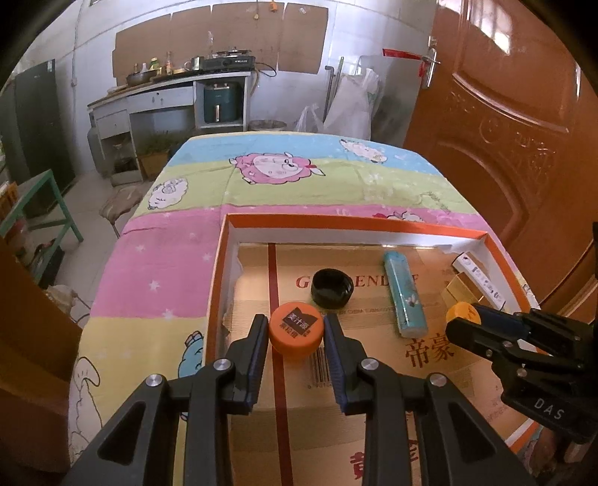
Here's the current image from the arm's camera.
distance camera point (130, 118)
Give it in inches. -> 39.9
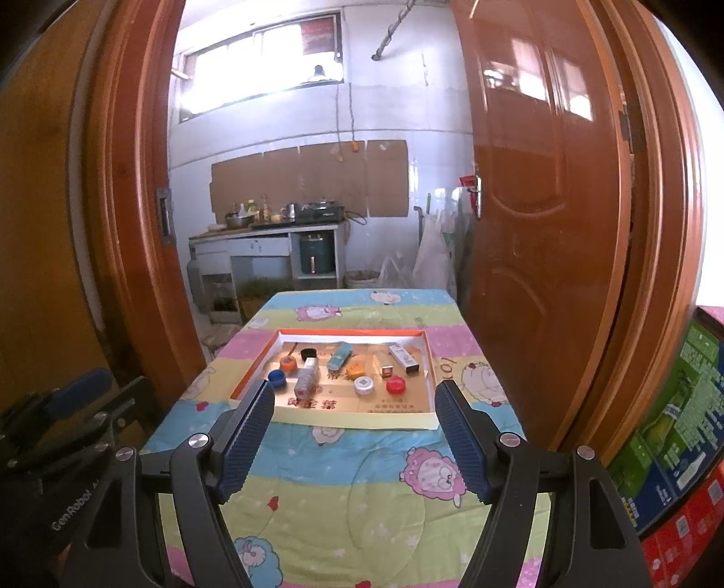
distance camera point (237, 193)
Give it in inches. -> 87.5
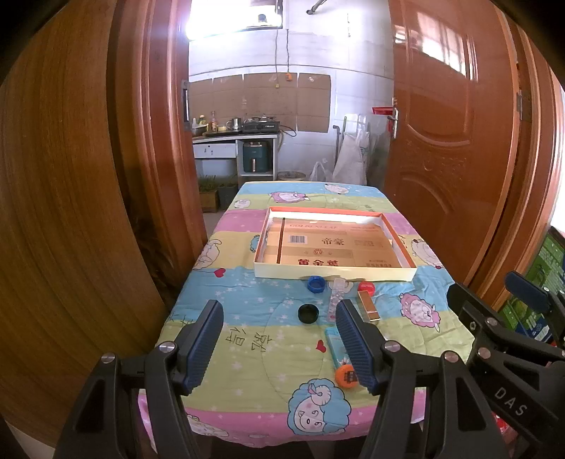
distance camera point (137, 346)
Give it in inches. -> 9.4
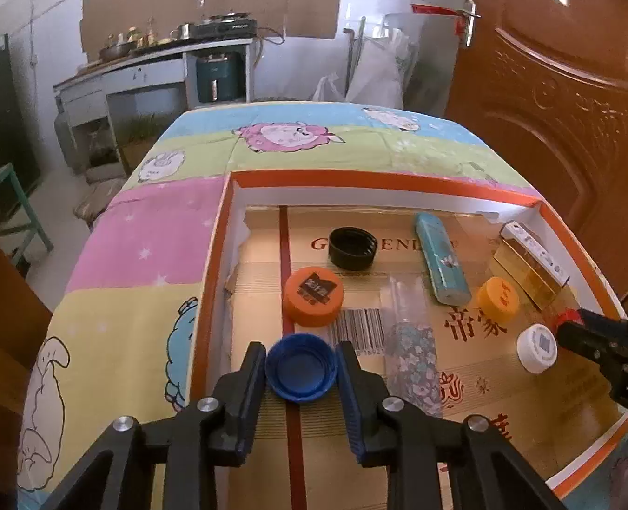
distance camera point (166, 126)
Give it in inches. -> 58.1
